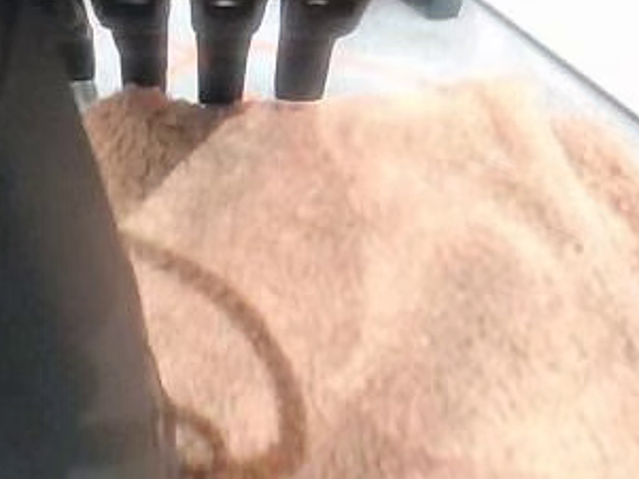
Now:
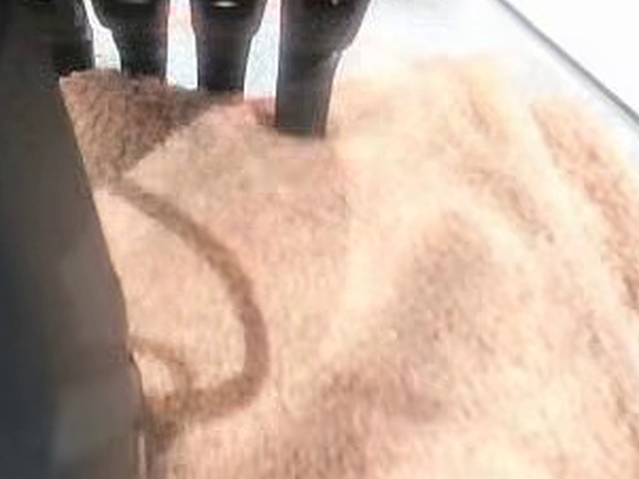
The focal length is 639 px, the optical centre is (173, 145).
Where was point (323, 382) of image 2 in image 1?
[357, 387]
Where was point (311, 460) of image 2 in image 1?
[348, 464]
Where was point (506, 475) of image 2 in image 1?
out of view
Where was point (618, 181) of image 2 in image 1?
out of view
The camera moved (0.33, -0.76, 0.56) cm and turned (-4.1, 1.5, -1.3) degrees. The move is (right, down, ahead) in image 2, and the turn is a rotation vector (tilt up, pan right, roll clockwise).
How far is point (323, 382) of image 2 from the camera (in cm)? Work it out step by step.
In image 1: (357, 387)
Lens distortion: small
Corrected for the turn = (357, 387) rotated by (4.1, -1.5, 1.3) degrees = (330, 338)
Shift in y = 338 - 382 = -44 px
Pixels from centre = 338 - 145 = 193 px
Depth = (focal length · move down - pixels from centre · move ahead) / shift = (639 · (-0.76) - 193 · 0.56) / (-44) = (-485.64 - 108.08) / (-44) = -593.72 / (-44) = 13.5 cm
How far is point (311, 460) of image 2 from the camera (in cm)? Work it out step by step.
In image 1: (348, 464)
Lens distortion: small
Corrected for the turn = (348, 464) rotated by (4.1, -1.5, 1.3) degrees = (318, 410)
Shift in y = 410 - 460 = -50 px
Pixels from centre = 410 - 145 = 265 px
Depth = (focal length · move down - pixels from centre · move ahead) / shift = (639 · (-0.76) - 265 · 0.56) / (-50) = (-485.64 - 148.4) / (-50) = -634.04 / (-50) = 12.7 cm
